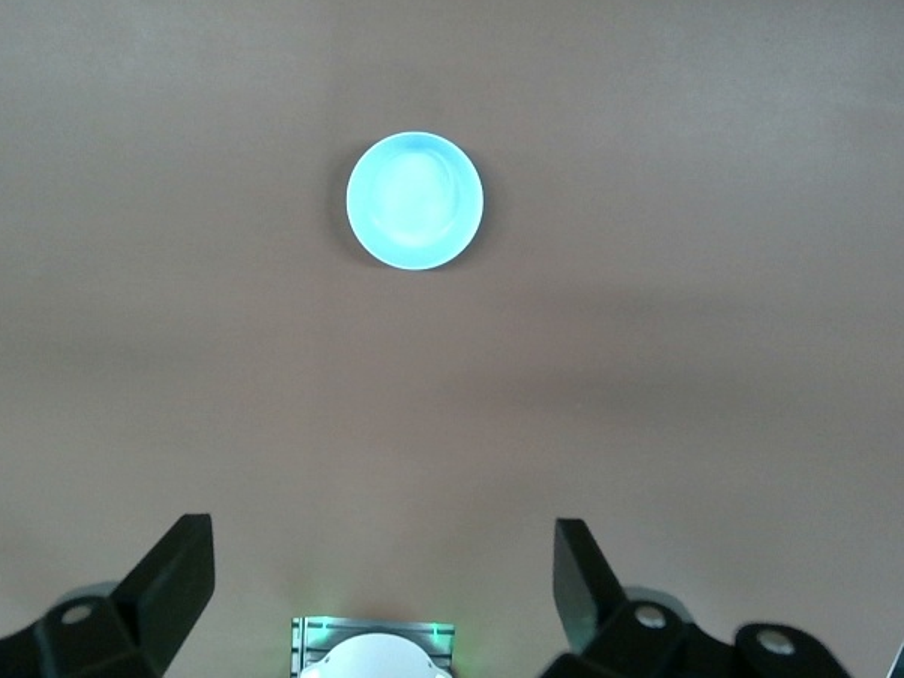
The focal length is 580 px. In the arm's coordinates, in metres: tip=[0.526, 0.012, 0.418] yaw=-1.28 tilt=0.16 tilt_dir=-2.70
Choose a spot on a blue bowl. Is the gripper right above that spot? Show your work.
Blue bowl: pixel (413, 202)
Going straight down, the gripper lands at: (401, 270)
Error right in the picture ~ 0.013 m
Error up in the picture ~ 0.061 m
Picture right, in the arm's axes = (cos(yaw), sin(yaw)) = (cos(-1.28), sin(-1.28)) = (0.287, -0.958)
Picture up, in the arm's axes = (-sin(yaw), cos(yaw)) = (0.958, 0.287)
Move = error right * picture right + error up * picture up = 0.013 * (0.287, -0.958) + 0.061 * (0.958, 0.287) = (0.062, 0.005) m
Target = tip + move = (0.526, 0.012) + (0.062, 0.005) = (0.588, 0.017) m
Distance to move = sqrt(0.062**2 + 0.005**2) = 0.062 m
Lined up (within 0.02 m)? 0.062 >= 0.02, so no
